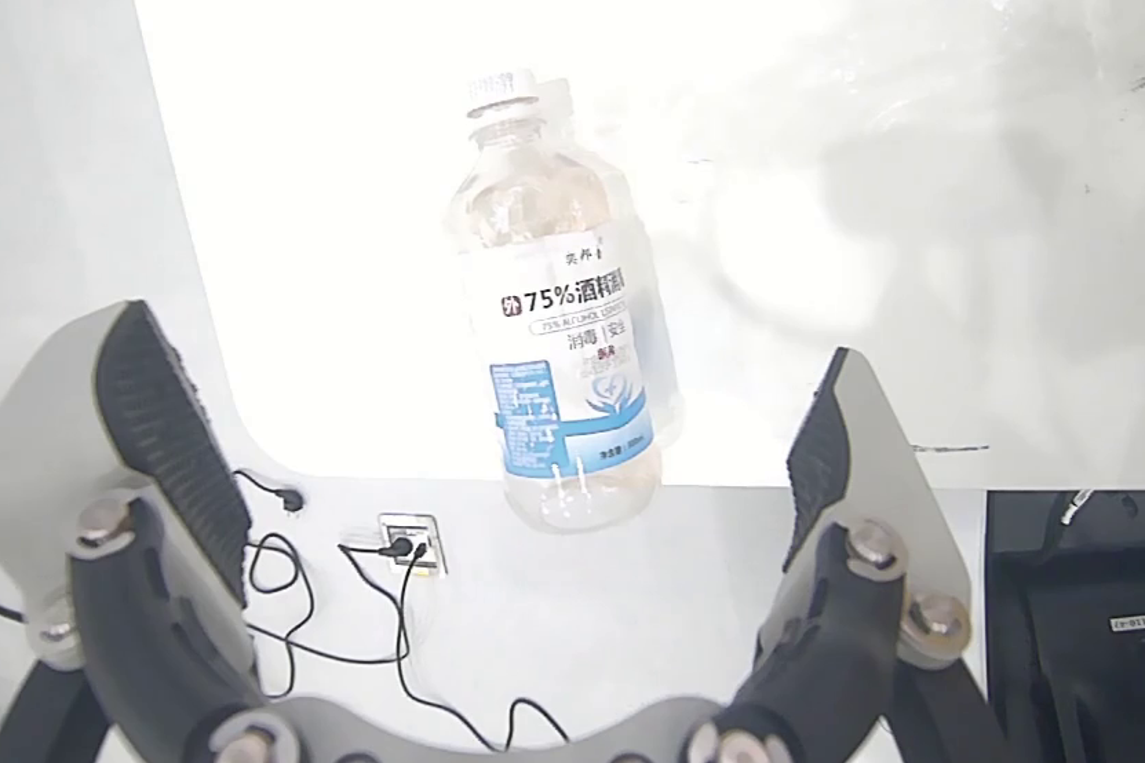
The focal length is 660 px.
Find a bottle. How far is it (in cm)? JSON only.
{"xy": [531, 223], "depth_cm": 24.3}
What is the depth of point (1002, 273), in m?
0.235
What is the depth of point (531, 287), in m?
0.240
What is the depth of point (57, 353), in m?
0.099
